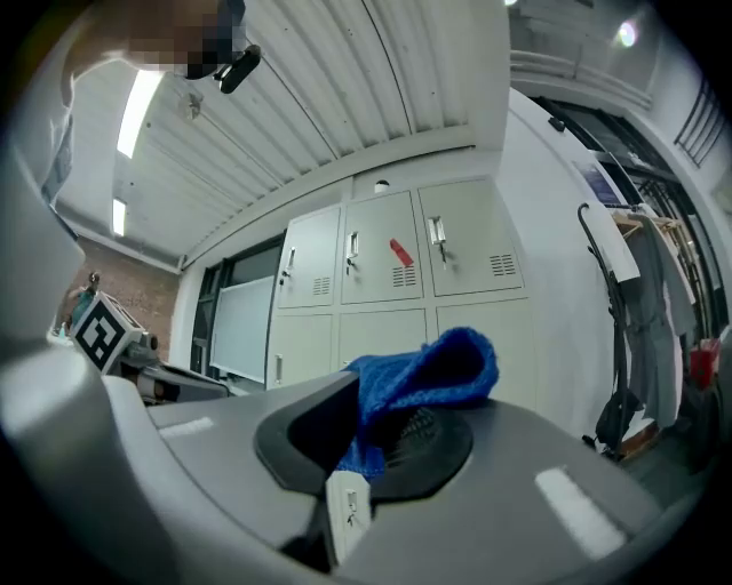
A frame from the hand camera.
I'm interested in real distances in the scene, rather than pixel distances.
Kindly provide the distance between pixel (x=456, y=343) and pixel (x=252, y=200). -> Approx. 2.35 m
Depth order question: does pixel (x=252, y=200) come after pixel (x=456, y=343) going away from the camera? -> Yes
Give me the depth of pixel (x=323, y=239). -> Approx. 0.64 m
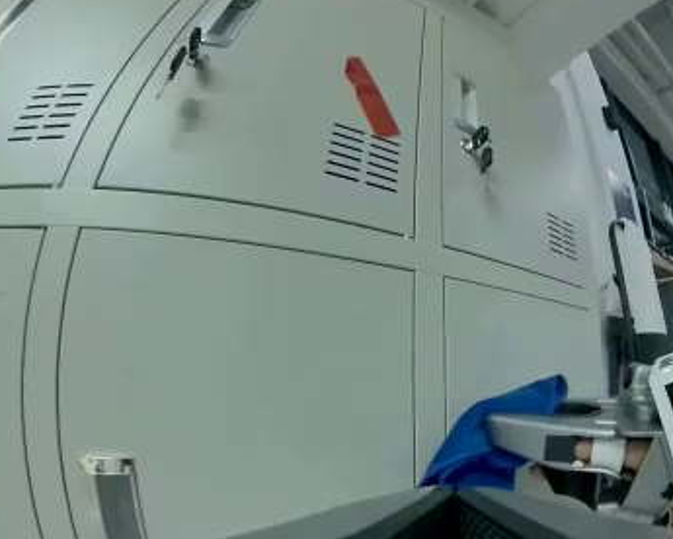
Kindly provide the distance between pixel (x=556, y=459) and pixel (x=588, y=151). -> Approx. 1.85 m
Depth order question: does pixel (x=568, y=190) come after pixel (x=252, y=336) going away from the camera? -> Yes
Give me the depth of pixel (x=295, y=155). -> Approx. 0.26 m
